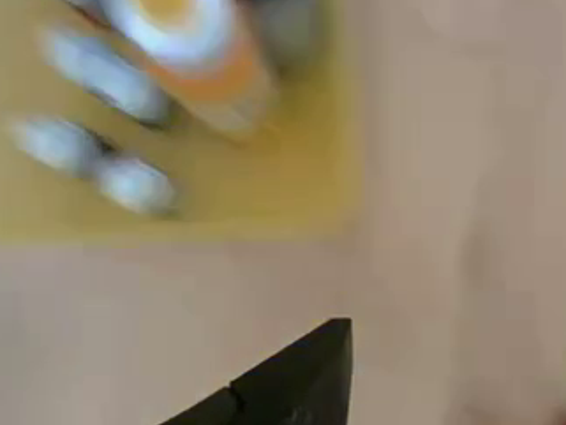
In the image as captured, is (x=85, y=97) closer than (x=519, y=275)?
No

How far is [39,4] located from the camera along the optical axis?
0.264 m

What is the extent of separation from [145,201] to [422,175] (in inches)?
4.46

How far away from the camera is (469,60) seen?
24.3cm

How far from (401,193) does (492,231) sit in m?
0.044

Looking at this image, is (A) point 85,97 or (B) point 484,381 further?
(A) point 85,97

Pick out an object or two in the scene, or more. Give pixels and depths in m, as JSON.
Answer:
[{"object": "tray", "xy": [270, 189], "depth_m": 0.249}]

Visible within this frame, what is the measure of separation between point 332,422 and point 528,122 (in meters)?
0.195

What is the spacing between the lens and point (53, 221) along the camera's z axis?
25.7cm

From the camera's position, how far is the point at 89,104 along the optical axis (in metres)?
0.259

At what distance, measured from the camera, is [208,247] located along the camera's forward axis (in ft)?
0.819

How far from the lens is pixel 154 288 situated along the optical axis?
25.1cm

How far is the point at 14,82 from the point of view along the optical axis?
0.862ft

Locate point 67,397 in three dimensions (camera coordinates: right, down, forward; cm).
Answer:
(-8.7, 7.7, 25.2)

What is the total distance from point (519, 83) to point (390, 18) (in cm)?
6.3

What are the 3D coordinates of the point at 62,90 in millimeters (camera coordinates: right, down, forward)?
(-88, -50, 260)

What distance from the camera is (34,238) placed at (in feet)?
0.845
